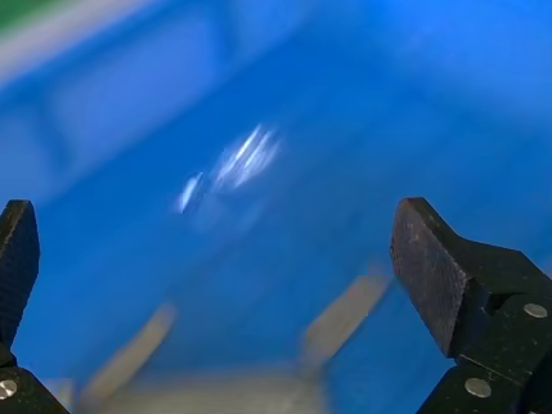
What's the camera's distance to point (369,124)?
0.311m
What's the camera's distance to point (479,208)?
0.270m
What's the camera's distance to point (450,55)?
0.311m
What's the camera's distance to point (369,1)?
0.326m
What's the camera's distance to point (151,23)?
0.286m
